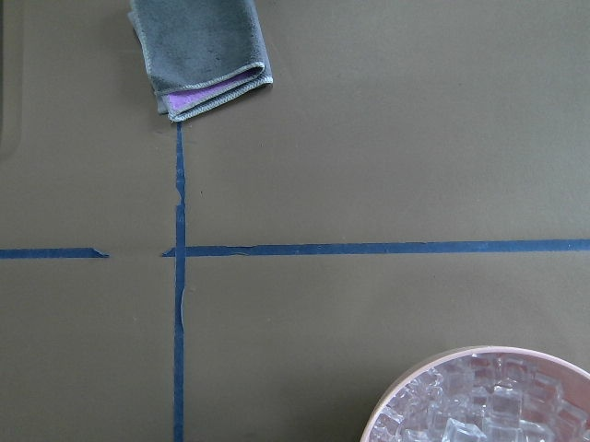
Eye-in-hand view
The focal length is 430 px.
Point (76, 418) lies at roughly 418 mm from the camera.
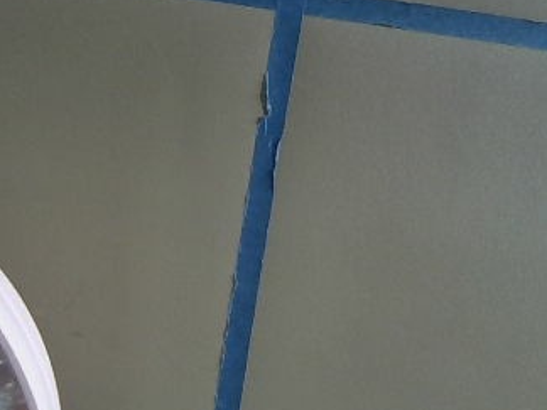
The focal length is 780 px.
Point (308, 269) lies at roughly 306 mm from the camera.
